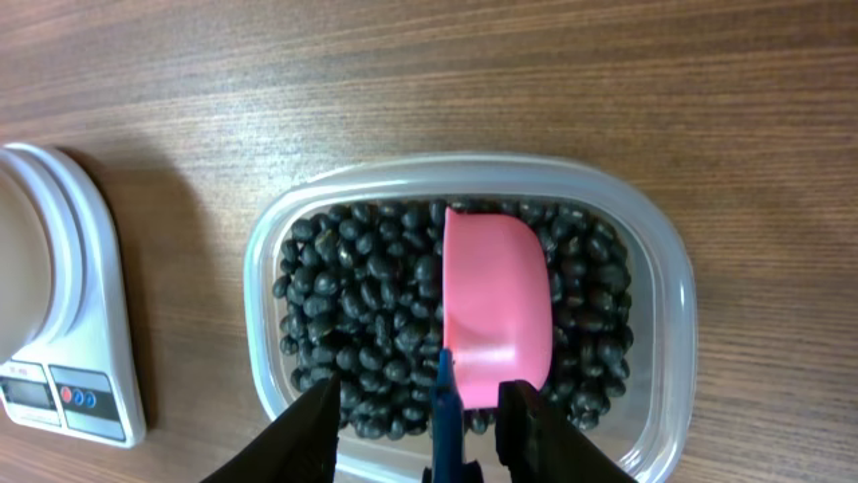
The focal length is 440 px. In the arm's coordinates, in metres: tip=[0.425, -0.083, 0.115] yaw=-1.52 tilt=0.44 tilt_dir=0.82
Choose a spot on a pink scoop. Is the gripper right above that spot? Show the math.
Pink scoop: at (496, 274)
Going straight down, the gripper lands at: (469, 335)
Offset right in the image ≈ 0.006 m
Offset up in the image ≈ 0.019 m
Image right, in the arm's axes = (cos(yaw), sin(yaw)) = (cos(-1.52), sin(-1.52)) = (0.051, -0.999)
Image up, in the arm's axes = (-sin(yaw), cos(yaw)) = (0.999, 0.051)
Move = offset right · image right + offset up · image up = 0.006 · (0.051, -0.999) + 0.019 · (0.999, 0.051) = (0.019, -0.005) m
Target = tip + move = (0.425, -0.083) + (0.019, -0.005) = (0.444, -0.088) m
Distance to move = √(0.019² + (-0.005)²) = 0.01965 m
Lined up (within 0.02 m)? 0.01965 < 0.02, so yes
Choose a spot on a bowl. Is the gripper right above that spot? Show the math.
Bowl: at (638, 435)
Going straight down, the gripper lands at: (469, 335)
Offset right in the image ≈ 0.052 m
Offset up in the image ≈ -0.032 m
Image right, in the arm's axes = (cos(yaw), sin(yaw)) = (cos(-1.52), sin(-1.52)) = (0.051, -0.999)
Image up, in the arm's axes = (-sin(yaw), cos(yaw)) = (0.999, 0.051)
Move = offset right · image right + offset up · image up = 0.052 · (0.051, -0.999) + (-0.032) · (0.999, 0.051) = (-0.029, -0.054) m
Target = tip + move = (0.425, -0.083) + (-0.029, -0.054) = (0.396, -0.137) m
Distance to move = √((-0.029)² + (-0.054)²) = 0.061 m
Lined up (within 0.02 m)? 0.061 ≥ 0.02, so no
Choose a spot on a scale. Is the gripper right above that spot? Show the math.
Scale: at (70, 393)
Going straight down, the gripper lands at: (469, 335)
Offset right in the image ≈ -0.316 m
Offset up in the image ≈ -0.104 m
Image right, in the arm's axes = (cos(yaw), sin(yaw)) = (cos(-1.52), sin(-1.52)) = (0.051, -0.999)
Image up, in the arm's axes = (-sin(yaw), cos(yaw)) = (0.999, 0.051)
Move = offset right · image right + offset up · image up = -0.316 · (0.051, -0.999) + (-0.104) · (0.999, 0.051) = (-0.120, 0.310) m
Target = tip + move = (0.425, -0.083) + (-0.120, 0.310) = (0.305, 0.227) m
Distance to move = √((-0.120)² + 0.310²) = 0.332 m
Lined up (within 0.02 m)? 0.332 ≥ 0.02, so no
